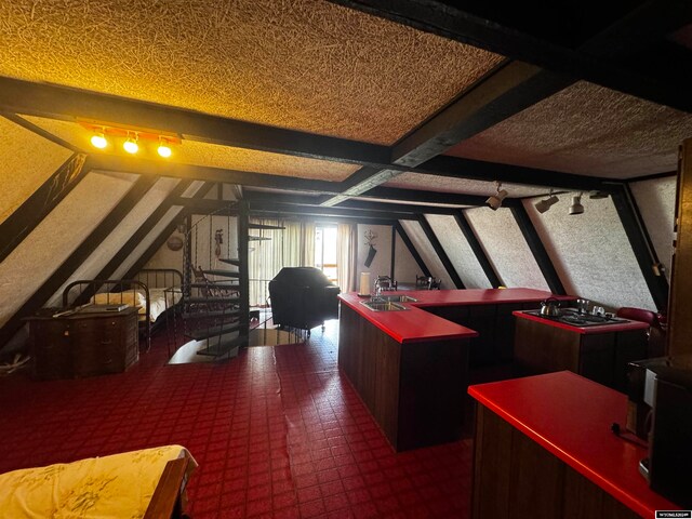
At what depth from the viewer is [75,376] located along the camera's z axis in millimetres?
2873

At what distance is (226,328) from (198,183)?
2.72 m

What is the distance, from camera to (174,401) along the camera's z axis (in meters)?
2.53

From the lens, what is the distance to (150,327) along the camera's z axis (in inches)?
156

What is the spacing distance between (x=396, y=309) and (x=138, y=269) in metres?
5.14

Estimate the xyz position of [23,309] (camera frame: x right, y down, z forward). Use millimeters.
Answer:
(-3513, 547, 2930)

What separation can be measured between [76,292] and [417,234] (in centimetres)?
629

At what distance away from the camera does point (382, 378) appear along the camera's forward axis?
2.22 metres

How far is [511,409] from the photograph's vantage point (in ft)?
3.51

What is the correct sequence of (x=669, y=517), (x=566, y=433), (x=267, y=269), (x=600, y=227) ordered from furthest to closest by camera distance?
(x=267, y=269) → (x=600, y=227) → (x=566, y=433) → (x=669, y=517)

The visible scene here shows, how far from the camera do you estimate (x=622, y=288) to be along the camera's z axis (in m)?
3.37

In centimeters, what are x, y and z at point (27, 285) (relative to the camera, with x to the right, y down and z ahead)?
(-325, 27, 275)

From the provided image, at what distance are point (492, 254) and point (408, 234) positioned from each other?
8.41 feet

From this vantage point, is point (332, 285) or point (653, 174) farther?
point (332, 285)

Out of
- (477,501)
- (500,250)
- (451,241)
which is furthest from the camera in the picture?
(451,241)

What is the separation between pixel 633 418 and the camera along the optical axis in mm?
899

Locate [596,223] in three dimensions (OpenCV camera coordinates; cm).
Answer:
(292, -42, 314)

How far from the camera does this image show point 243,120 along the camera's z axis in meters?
1.59

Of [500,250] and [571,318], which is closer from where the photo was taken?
[571,318]

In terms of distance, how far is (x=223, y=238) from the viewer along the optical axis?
19.7 ft

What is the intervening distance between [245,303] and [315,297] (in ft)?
3.59

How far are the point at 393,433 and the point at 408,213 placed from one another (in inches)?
167

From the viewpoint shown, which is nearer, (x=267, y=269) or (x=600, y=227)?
(x=600, y=227)
